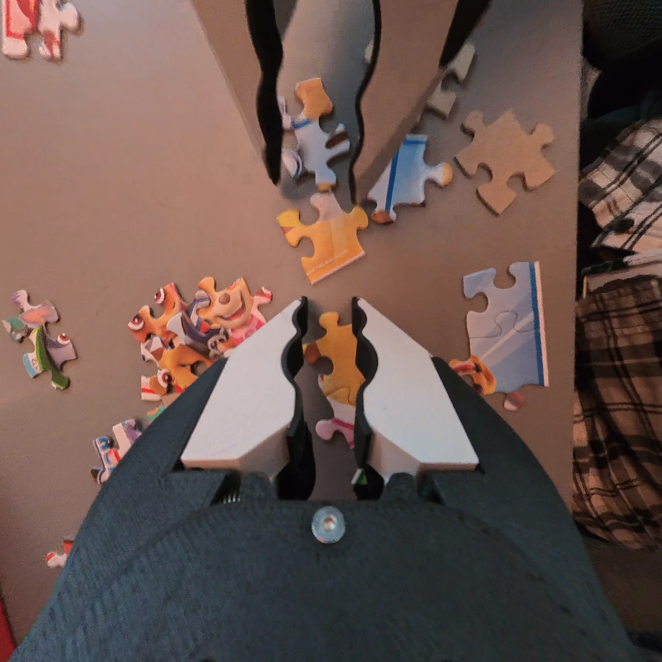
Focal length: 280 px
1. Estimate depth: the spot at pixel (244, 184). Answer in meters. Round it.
Looks like 0.15 m.
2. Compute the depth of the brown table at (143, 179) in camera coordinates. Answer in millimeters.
Maybe 156 mm.
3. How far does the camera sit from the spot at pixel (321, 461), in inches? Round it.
It's about 6 in away.
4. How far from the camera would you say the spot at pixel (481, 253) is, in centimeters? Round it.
Approximately 15 cm.
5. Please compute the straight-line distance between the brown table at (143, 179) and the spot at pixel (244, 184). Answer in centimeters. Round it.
~6 cm
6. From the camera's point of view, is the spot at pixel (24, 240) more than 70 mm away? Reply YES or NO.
YES.
